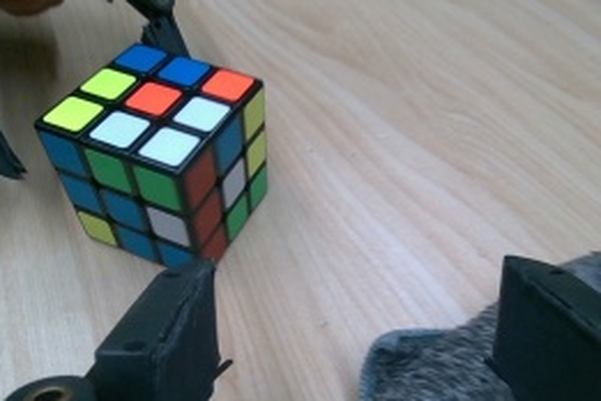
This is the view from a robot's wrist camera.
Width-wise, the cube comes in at 87 mm.
